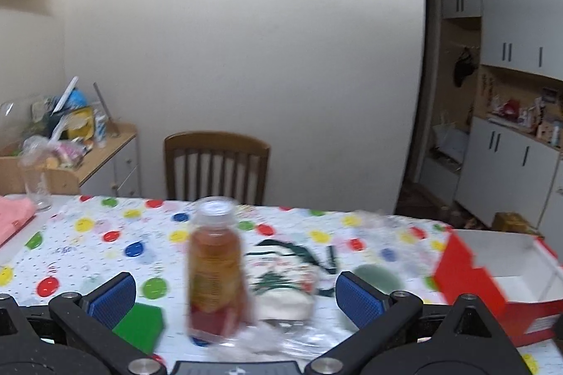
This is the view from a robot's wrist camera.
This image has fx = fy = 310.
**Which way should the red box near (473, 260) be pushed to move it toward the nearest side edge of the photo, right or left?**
right

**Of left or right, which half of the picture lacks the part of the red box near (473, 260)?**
left

